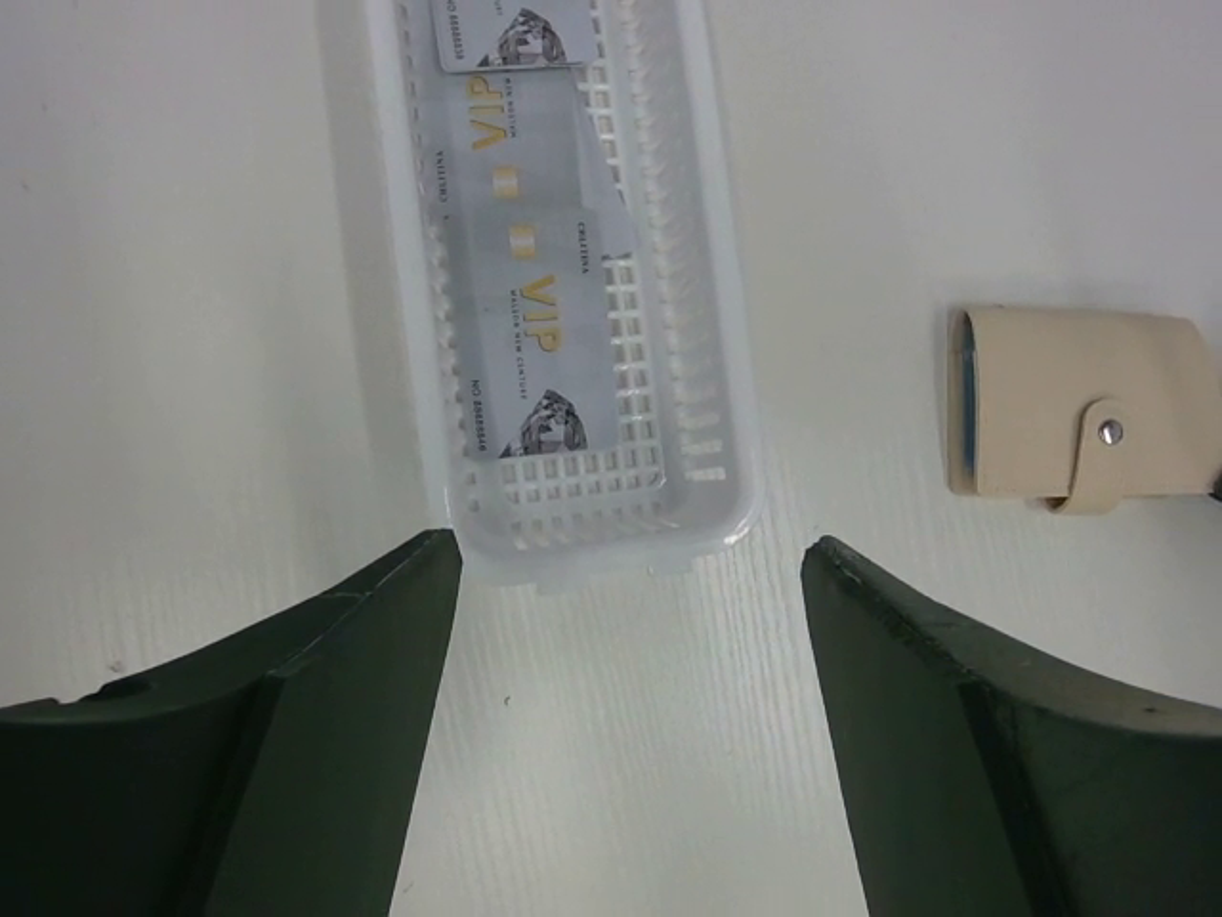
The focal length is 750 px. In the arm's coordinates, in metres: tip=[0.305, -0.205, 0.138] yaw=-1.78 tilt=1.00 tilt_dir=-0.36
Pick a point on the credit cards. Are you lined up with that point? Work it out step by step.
Credit cards: pixel (516, 287)
Spot straight below the gripper: (567, 552)
Gap right in the picture ≈ -0.015 m
Gap up in the picture ≈ 0.093 m
Picture right, in the arm's axes = (cos(yaw), sin(yaw)) = (cos(-1.78), sin(-1.78)) = (-0.208, -0.978)
Picture up, in the arm's axes = (-sin(yaw), cos(yaw)) = (0.978, -0.208)
Move = gap right × picture right + gap up × picture up = -0.015 × (-0.208, -0.978) + 0.093 × (0.978, -0.208) = (0.094, -0.005) m
Target = tip + move = (0.305, -0.205) + (0.094, -0.005) = (0.399, -0.210) m
Length of the move = √(0.094² + (-0.005)²) = 0.094 m
Lined up (within 0.02 m)? 0.094 ≥ 0.02, so no
